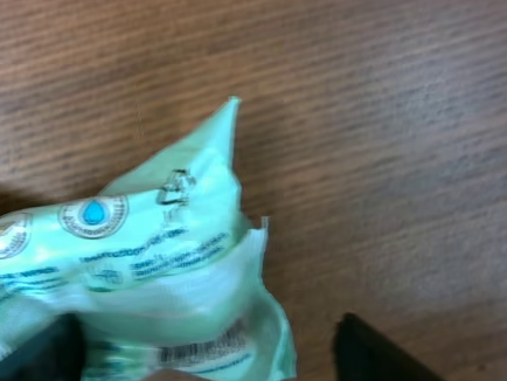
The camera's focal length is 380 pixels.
| the mint-green packet located at (104, 270) fingertip range (meters) | 0.031 |
